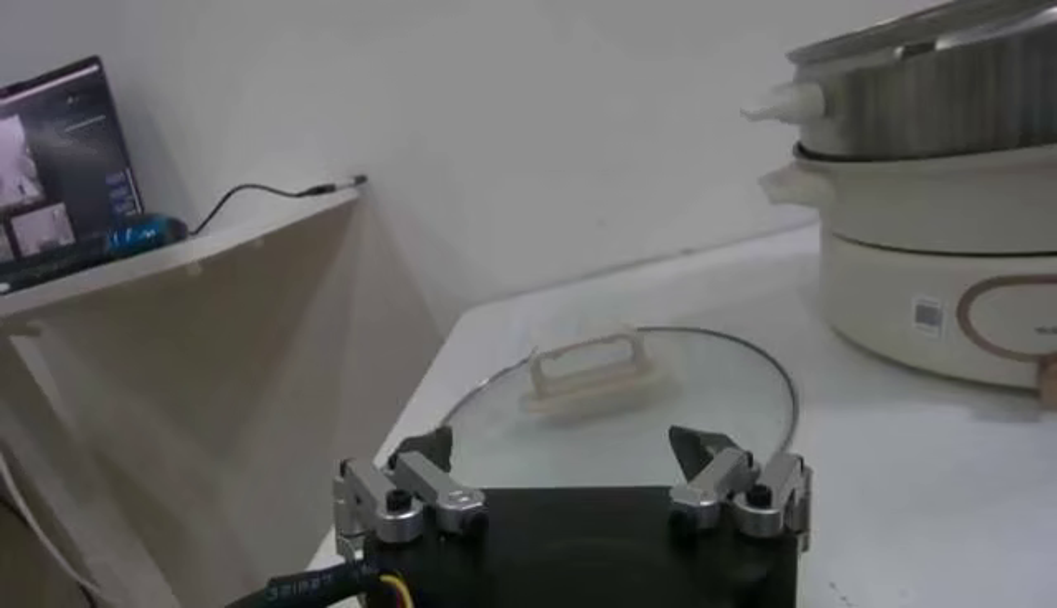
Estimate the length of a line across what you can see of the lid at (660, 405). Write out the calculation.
Real size ≈ 28.5 cm
Endpoints: (453, 409), (796, 404)
Size in pixels = √((796 − 453)² + (409 − 404)²) = 343 px
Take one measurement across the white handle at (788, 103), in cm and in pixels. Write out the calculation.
Real size ≈ 4.9 cm
Endpoints: (748, 103), (824, 103)
Size in pixels = 824 − 748 = 76 px
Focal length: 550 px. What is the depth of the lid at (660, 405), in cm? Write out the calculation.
Distance = focal length × real size ÷ size in pixels = 550 × 28.5 ÷ 343 = 45.7 cm
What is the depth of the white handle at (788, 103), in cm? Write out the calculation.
Distance = focal length × real size ÷ size in pixels = 550 × 4.9 ÷ 76 = 35.5 cm
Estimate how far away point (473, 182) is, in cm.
74.3
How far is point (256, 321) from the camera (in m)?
0.864
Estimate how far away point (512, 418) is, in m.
0.456
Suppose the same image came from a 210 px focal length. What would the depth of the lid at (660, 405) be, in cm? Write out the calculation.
Distance = focal length × real size ÷ size in pixels = 210 × 28.5 ÷ 343 = 17.4 cm
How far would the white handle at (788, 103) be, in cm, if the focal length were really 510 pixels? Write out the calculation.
Distance = focal length × real size ÷ size in pixels = 510 × 4.9 ÷ 76 = 32.9 cm
